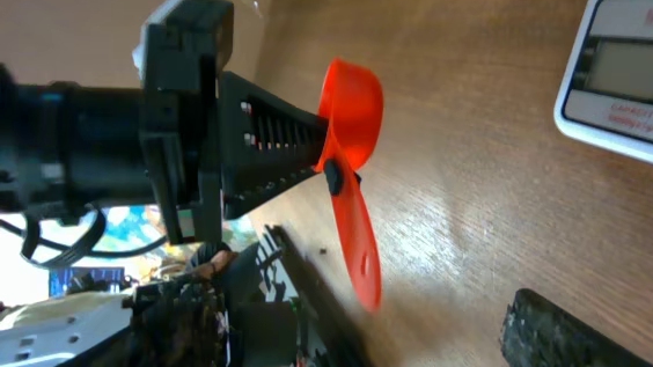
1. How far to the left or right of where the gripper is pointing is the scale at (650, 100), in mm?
112 millimeters right
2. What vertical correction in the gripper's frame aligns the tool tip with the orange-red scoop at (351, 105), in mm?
22 millimeters up
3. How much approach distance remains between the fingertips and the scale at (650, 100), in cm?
Roughly 7.4 centimeters
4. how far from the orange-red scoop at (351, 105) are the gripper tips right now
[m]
Roughly 0.111 meters
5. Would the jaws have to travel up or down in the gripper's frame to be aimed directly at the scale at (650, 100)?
Up
